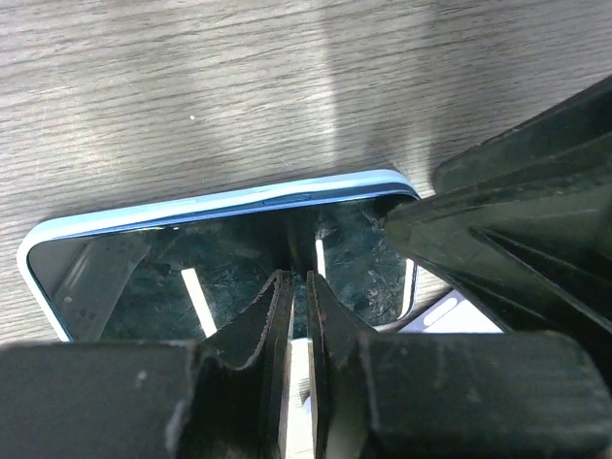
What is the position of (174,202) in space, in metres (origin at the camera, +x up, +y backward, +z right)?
(0.010, -0.138, -0.048)

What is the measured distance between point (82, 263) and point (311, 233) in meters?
0.08

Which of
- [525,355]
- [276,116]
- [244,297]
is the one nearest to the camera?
[525,355]

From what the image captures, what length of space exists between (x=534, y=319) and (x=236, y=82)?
117mm

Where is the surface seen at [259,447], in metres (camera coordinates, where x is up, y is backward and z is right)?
(-0.038, -0.066, -0.008)

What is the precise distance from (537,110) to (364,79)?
0.07m

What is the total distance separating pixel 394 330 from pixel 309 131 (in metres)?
0.12

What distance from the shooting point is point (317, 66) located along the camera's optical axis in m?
0.13

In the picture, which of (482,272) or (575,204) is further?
(482,272)

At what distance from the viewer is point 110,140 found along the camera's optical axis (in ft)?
0.42

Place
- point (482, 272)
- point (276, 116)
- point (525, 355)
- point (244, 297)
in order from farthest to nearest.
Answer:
point (244, 297) → point (276, 116) → point (482, 272) → point (525, 355)

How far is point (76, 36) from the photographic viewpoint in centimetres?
11.3

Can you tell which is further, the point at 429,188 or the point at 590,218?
the point at 429,188

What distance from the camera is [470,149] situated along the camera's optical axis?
0.459 feet

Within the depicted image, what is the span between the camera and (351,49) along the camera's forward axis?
12.8cm

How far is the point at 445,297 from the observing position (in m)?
0.19

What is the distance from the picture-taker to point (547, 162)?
0.287ft

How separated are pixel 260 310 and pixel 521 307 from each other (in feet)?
0.24

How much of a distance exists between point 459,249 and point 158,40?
0.11 meters

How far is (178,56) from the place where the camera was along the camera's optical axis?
0.12m

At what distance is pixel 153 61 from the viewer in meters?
0.12

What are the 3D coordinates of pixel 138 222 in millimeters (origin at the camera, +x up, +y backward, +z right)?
(2, -132, -58)

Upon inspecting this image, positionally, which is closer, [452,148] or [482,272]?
[482,272]
